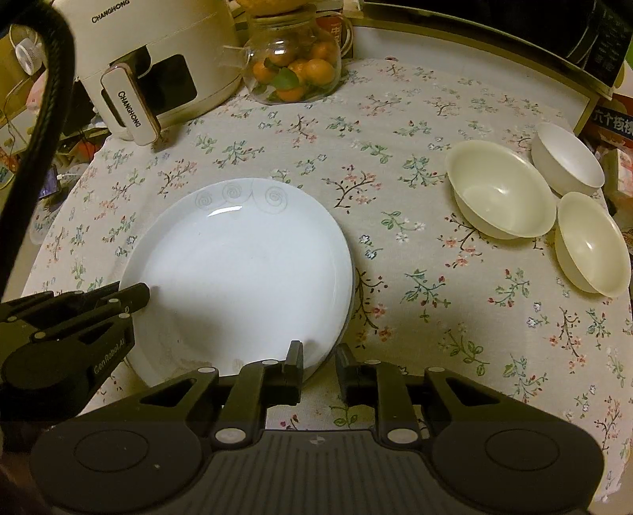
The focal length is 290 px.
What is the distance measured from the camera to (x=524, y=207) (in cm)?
24.3

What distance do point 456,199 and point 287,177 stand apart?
0.164 metres

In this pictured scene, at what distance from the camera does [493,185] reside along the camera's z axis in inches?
10.48

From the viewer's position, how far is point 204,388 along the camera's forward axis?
74mm

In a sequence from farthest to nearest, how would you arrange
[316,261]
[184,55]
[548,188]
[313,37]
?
1. [313,37]
2. [184,55]
3. [548,188]
4. [316,261]

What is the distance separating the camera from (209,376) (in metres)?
0.081

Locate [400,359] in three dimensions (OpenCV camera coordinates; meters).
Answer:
(0.060, 0.059, 0.205)

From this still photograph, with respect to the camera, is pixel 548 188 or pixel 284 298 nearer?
pixel 284 298

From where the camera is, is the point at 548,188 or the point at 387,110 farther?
the point at 387,110

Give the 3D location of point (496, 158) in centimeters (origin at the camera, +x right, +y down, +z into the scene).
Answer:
(18.4, -12.5, 24.5)

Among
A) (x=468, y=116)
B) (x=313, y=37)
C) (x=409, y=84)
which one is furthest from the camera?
(x=409, y=84)

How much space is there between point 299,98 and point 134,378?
367mm

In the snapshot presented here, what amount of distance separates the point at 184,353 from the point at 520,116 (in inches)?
21.44

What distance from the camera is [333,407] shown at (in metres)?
0.192

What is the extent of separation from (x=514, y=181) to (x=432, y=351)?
20.3 centimetres

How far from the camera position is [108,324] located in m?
0.123

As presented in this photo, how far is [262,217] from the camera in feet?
0.751

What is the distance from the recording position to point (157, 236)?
0.220 m

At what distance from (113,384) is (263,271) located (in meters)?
0.176

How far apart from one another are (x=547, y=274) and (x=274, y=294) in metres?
0.257

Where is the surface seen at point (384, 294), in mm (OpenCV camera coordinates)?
(52, 12, 228)

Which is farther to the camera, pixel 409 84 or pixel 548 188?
pixel 409 84

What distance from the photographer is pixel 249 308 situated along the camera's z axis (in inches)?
7.55
